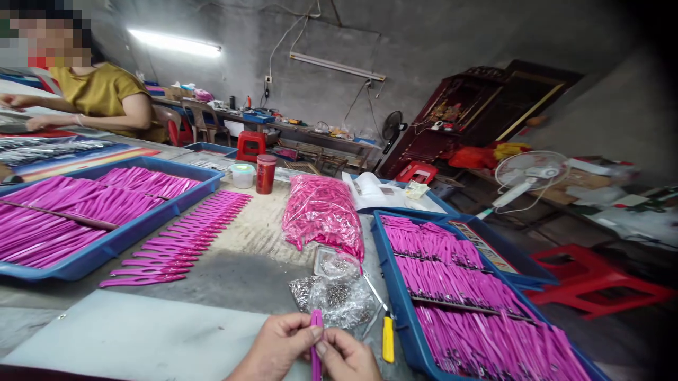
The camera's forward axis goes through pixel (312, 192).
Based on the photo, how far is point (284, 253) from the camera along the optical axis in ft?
1.347

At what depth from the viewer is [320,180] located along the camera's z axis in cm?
59.5

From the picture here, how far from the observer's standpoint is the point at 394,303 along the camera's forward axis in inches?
13.19

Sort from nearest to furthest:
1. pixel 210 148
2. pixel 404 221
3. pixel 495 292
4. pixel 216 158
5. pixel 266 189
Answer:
pixel 495 292, pixel 404 221, pixel 266 189, pixel 216 158, pixel 210 148

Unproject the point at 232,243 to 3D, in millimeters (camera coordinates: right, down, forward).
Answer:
(-199, 168, 411)

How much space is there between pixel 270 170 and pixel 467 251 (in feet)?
2.161

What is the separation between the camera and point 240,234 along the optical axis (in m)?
0.440

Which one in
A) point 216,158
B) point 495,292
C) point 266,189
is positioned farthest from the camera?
point 216,158

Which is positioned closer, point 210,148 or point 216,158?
point 216,158

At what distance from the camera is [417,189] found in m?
0.817

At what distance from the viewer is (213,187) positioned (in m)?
0.558

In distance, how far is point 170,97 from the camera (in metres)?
2.192

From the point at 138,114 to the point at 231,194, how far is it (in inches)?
32.29

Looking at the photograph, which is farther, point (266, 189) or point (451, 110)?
point (451, 110)

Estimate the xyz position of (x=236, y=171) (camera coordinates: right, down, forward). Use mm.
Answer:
(-266, -99, 575)

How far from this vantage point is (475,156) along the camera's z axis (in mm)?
1919

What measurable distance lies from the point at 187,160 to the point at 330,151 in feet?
8.613

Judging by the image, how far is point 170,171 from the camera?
0.602m

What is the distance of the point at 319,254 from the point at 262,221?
211 millimetres

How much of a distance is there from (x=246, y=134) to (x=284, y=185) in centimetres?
165.7

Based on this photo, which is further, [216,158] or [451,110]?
[451,110]

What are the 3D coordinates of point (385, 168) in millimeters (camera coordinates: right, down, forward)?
(1252, -534, 2813)

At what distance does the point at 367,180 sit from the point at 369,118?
215.8cm
